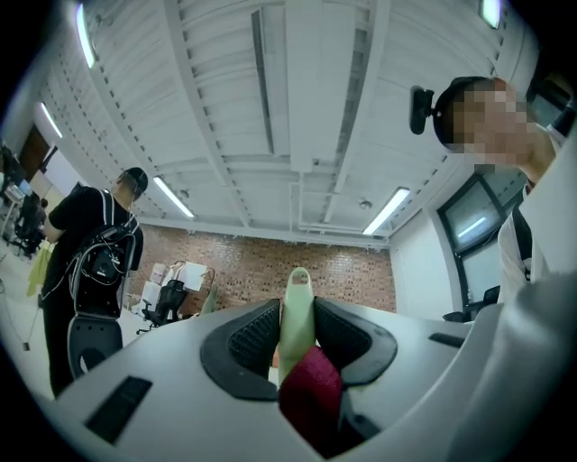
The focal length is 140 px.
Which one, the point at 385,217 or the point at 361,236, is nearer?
the point at 385,217

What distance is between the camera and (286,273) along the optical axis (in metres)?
2.71

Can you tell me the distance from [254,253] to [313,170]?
2072mm

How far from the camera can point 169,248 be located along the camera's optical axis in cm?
291.2

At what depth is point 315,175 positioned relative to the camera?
78.81 inches

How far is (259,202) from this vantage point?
2716 millimetres

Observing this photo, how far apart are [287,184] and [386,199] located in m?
1.81

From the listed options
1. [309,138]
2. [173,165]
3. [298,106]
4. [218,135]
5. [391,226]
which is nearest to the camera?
[298,106]

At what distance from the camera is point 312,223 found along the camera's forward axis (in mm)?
2697

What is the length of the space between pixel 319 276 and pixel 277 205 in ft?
5.56

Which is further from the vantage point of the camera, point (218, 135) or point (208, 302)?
point (208, 302)

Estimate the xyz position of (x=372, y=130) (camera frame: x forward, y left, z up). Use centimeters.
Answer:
(126.9, -93.5, 120.0)

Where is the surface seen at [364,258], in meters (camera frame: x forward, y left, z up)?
(2.861, -1.599, -0.617)

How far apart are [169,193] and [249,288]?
240.7cm

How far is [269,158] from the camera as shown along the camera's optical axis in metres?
1.82

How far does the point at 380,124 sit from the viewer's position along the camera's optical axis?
1.19 meters

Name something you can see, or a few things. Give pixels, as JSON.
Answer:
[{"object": "pale green toilet brush", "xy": [296, 297]}]

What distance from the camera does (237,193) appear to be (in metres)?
2.50
